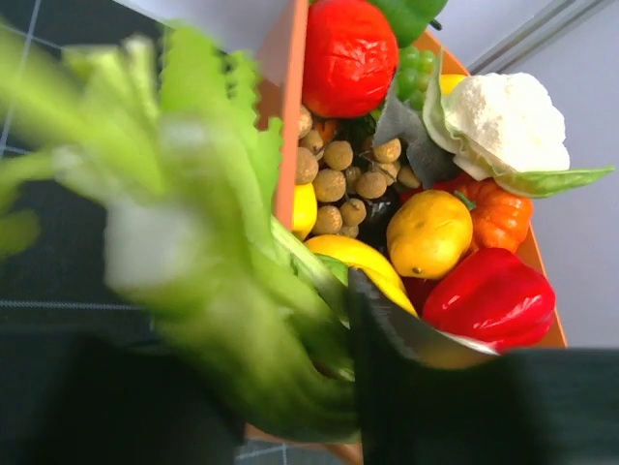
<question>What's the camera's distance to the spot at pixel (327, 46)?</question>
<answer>Approximately 23.9 centimeters</answer>
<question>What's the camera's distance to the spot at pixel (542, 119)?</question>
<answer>Approximately 28.7 centimeters</answer>
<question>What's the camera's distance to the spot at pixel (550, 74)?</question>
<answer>Approximately 45.4 centimeters</answer>
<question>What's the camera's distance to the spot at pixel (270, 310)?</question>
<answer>Approximately 9.1 centimeters</answer>
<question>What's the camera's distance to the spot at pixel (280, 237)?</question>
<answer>Approximately 12.0 centimeters</answer>
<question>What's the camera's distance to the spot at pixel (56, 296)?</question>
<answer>Approximately 24.0 centimeters</answer>
